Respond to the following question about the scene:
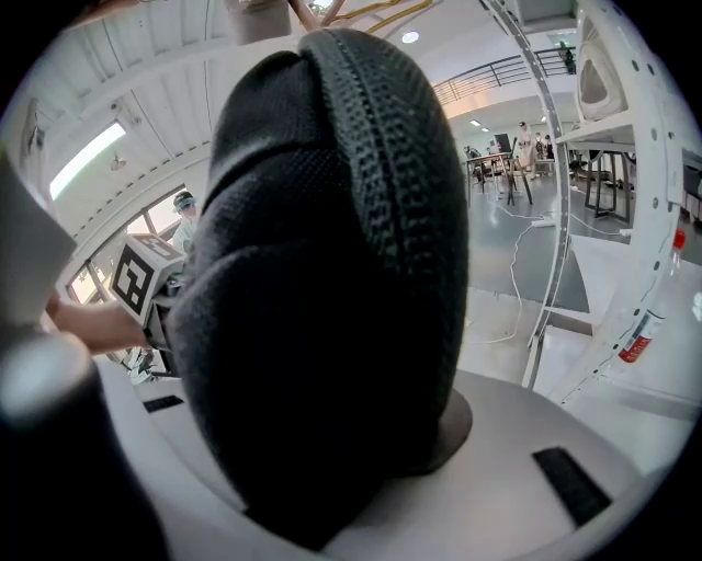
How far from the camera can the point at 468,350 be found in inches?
33.79

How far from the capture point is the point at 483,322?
869 millimetres

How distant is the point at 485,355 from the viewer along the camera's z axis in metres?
0.76

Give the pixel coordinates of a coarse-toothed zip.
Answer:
(384, 164)
